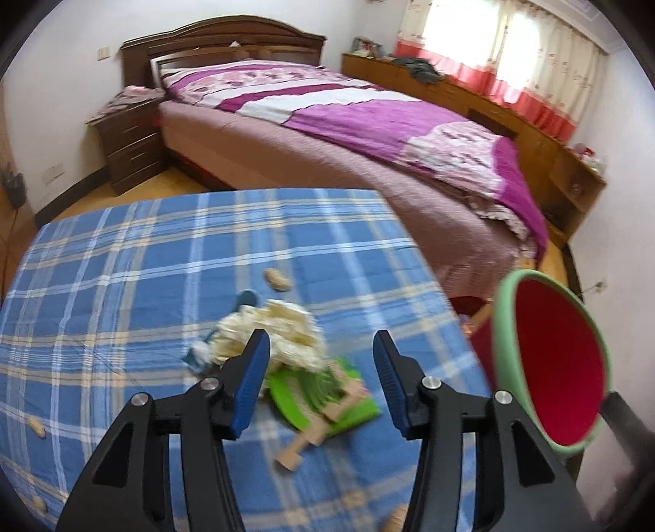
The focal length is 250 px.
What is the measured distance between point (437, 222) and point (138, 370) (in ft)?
2.07

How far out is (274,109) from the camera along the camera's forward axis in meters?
0.81

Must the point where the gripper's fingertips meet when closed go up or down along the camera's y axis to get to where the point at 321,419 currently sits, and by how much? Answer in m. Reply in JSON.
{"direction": "down", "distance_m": 0.061}

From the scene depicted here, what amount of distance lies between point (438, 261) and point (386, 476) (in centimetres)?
57.5

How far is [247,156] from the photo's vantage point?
2.722ft

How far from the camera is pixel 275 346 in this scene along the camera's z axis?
0.14 metres

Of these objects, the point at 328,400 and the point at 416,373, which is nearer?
the point at 416,373

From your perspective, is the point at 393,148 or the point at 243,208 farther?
the point at 393,148

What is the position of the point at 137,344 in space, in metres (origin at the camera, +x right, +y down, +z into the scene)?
(-0.151, 0.060, 0.155)

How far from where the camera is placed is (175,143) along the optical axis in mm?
1098

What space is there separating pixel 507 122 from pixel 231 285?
300.6 centimetres

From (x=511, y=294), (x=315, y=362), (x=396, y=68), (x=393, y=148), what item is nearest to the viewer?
(x=315, y=362)

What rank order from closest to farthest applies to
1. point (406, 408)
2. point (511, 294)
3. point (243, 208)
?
point (406, 408) → point (511, 294) → point (243, 208)

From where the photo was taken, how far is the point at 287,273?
22.9 centimetres

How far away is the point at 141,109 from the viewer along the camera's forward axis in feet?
3.07

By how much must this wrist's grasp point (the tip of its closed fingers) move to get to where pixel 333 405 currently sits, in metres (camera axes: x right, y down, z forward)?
(0.006, 0.052, 0.015)

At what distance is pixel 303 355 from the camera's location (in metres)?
0.14

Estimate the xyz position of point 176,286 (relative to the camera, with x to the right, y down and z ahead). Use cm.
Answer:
(-13.3, 1.4, 19.9)

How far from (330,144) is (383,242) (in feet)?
1.80

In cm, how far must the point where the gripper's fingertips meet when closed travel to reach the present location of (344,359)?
6.0

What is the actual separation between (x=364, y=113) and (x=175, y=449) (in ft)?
3.68

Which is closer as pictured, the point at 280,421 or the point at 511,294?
the point at 280,421

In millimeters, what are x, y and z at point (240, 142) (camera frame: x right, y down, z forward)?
(-310, -475, 810)

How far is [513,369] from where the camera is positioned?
0.16 metres

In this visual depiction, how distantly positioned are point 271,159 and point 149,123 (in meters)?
1.05

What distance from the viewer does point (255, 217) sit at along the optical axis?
274mm

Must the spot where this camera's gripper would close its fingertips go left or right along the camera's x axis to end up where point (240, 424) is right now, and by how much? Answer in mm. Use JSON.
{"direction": "left", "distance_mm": 27}
